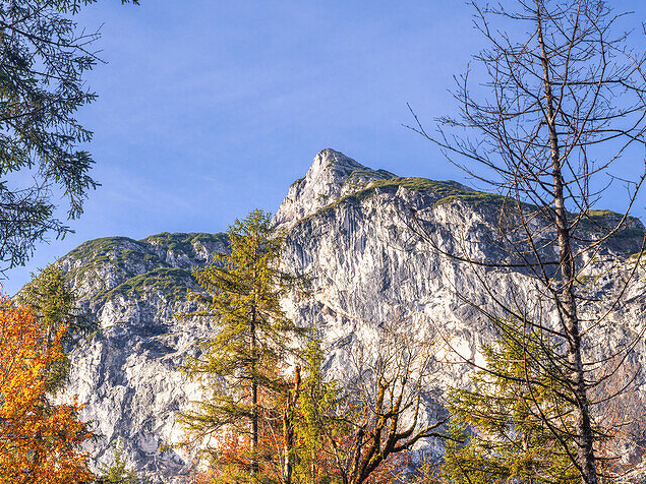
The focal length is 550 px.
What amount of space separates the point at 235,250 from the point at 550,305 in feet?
40.9

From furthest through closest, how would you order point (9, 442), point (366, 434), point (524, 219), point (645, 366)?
1. point (645, 366)
2. point (9, 442)
3. point (366, 434)
4. point (524, 219)

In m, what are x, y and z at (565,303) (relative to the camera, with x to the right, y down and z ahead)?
(2.22, 0.56, 4.86)

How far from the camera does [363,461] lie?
363 inches

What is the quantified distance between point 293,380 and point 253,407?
1.39 meters

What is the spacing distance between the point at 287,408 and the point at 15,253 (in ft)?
22.1

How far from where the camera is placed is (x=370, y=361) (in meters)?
12.8

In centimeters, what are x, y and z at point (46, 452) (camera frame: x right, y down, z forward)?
(-656, 507, 1404)

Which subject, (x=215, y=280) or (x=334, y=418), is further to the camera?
(x=215, y=280)

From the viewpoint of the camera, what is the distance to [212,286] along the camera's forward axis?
1648 cm

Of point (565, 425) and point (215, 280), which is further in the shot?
point (215, 280)

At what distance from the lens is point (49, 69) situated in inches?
376

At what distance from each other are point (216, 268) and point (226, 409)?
4.13 meters

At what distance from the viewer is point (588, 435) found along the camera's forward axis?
4.59 meters

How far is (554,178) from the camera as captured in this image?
5.04m

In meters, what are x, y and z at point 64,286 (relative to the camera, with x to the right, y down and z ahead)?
(-9.90, 1.72, 22.63)

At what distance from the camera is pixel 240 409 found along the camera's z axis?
14.4 m

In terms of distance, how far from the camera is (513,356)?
16.1 ft

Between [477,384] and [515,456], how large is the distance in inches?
91.9

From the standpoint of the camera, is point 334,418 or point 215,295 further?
point 215,295

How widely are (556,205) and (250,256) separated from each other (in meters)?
12.4

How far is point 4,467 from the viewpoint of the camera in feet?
40.5

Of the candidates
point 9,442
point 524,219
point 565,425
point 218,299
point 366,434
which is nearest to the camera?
point 524,219
